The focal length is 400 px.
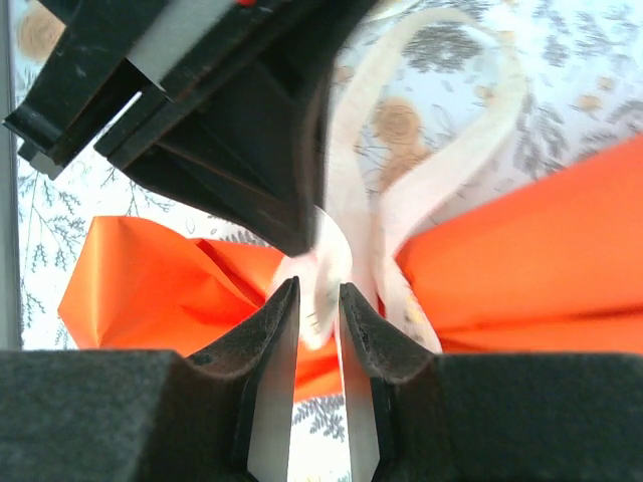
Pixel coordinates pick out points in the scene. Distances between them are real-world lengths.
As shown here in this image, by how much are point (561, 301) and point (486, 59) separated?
0.569 ft

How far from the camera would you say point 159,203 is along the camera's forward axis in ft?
0.822

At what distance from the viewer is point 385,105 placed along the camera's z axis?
0.852 ft

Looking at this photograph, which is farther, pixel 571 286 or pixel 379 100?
pixel 379 100

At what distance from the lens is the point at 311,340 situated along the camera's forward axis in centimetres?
17.5

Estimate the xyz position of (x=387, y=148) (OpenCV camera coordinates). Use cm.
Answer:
(4.1, -5.9, 25.6)

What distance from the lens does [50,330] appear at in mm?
241

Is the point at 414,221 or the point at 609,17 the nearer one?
the point at 414,221

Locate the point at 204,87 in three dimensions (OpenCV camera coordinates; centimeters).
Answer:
(-2.8, -3.5, 9.1)

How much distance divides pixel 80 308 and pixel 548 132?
283 mm

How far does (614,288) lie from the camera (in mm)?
170

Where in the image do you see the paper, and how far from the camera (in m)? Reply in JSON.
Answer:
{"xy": [523, 252], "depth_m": 0.178}

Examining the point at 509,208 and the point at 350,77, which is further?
the point at 350,77

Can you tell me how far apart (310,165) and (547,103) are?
8.47 inches

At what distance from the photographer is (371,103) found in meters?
0.260

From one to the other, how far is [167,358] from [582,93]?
31.1 centimetres

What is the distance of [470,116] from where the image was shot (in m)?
0.259

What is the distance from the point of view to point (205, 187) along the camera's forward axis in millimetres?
143
